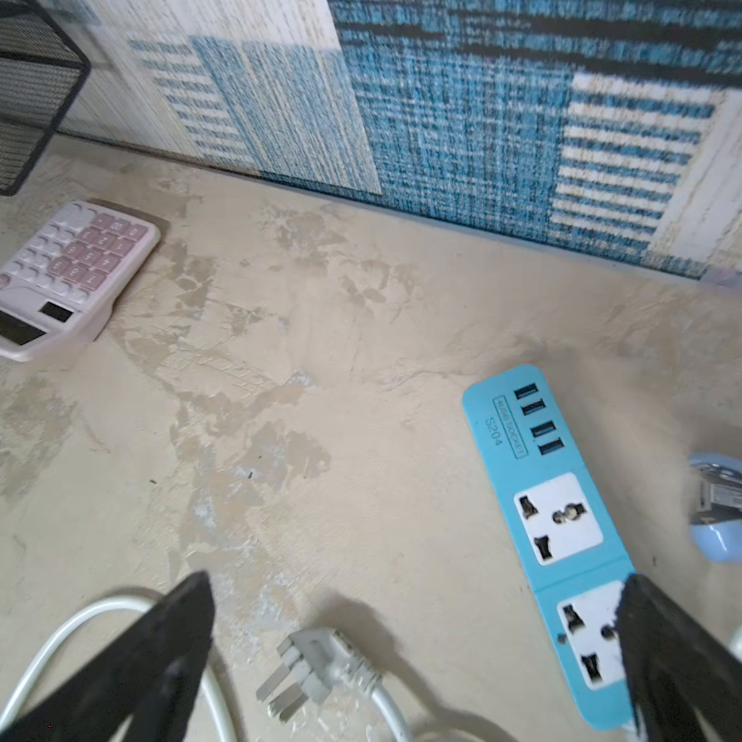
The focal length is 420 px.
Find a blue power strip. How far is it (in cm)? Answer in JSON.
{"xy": [578, 565], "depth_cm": 20.5}
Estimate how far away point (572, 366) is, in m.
0.27
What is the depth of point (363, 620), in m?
0.24
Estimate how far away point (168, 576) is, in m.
0.27
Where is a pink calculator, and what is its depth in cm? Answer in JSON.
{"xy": [42, 305], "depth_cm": 33.9}
